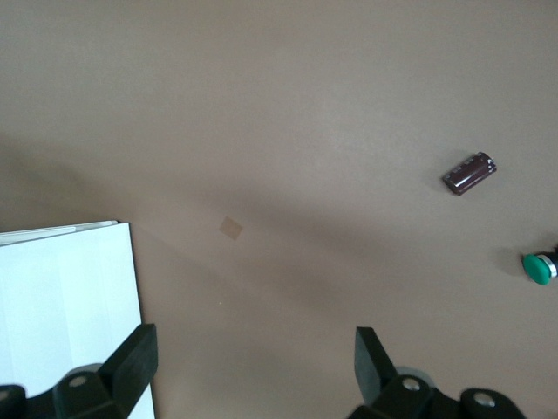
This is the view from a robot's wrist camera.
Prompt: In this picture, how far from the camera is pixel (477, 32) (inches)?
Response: I'd estimate 15.9 in.

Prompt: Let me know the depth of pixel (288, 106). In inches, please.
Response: It's roughly 17.9 in from the lens.

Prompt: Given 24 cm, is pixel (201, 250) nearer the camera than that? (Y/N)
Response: N

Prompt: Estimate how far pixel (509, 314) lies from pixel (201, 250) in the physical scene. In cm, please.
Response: I'd say 42.7 cm.

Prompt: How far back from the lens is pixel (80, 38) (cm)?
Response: Maybe 49.9 cm.

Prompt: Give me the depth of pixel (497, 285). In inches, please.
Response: Somewhere near 17.0 in.

